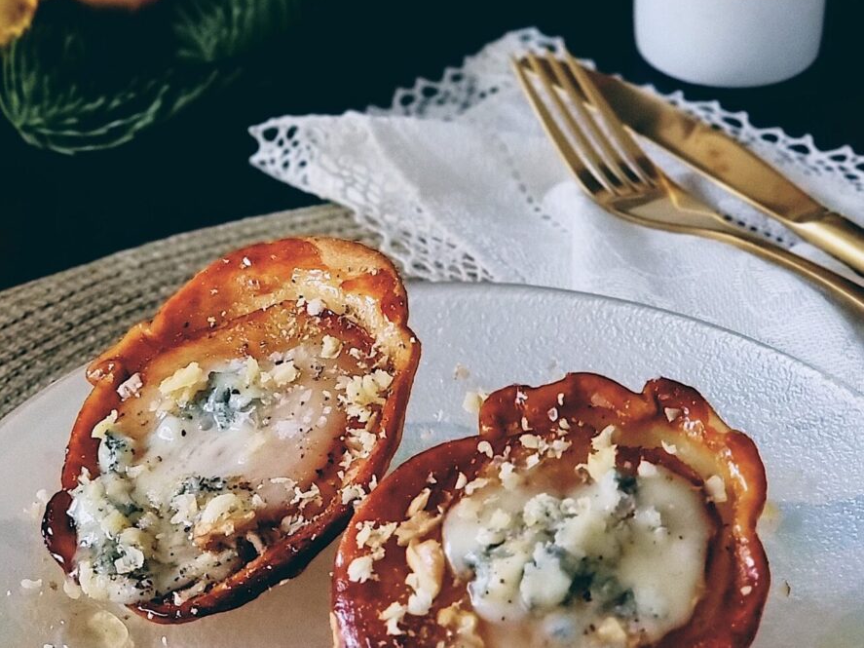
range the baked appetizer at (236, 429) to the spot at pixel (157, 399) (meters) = 0.02
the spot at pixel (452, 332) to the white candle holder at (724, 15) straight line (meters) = 0.20
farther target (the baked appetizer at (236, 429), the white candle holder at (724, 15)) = white candle holder
